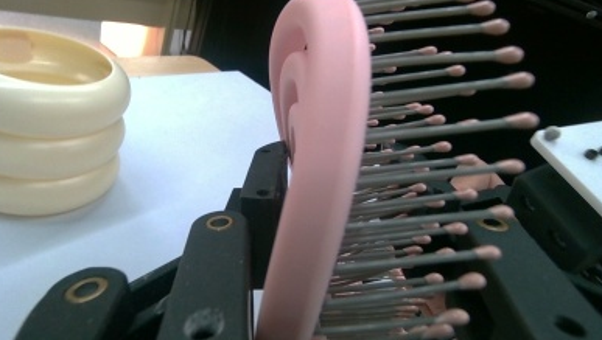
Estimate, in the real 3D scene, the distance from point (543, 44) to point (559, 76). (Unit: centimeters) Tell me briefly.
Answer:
My estimate is 9.9cm.
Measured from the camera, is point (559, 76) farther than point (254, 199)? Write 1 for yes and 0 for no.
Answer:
1
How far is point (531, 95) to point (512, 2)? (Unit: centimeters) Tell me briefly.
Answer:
Roughly 26.5cm in a straight line.
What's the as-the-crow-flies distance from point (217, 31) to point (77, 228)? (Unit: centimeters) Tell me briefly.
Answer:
Close to 134.3cm.
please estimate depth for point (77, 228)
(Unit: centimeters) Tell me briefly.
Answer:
Approximately 23.4cm.
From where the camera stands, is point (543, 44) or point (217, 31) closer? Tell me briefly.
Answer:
Point (543, 44), it seems.
